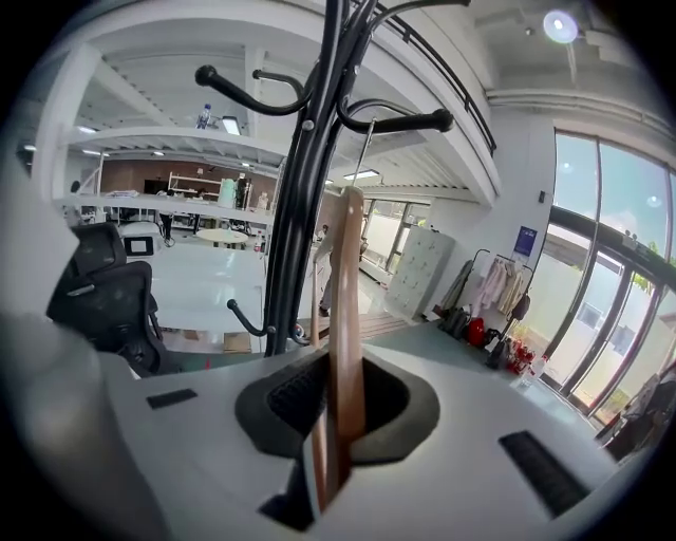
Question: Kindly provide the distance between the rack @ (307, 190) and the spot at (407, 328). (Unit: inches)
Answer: Roughly 107.8 inches.

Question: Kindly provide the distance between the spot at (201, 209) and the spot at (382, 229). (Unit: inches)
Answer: Roughly 194.3 inches.

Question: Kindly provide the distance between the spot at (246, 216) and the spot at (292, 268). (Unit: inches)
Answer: Roughly 35.9 inches.

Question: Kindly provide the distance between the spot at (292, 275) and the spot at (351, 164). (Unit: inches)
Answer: Roughly 146.5 inches.

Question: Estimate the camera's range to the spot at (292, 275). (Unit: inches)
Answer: Roughly 7.6 inches.

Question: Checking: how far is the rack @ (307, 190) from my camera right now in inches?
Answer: Roughly 6.4 inches.

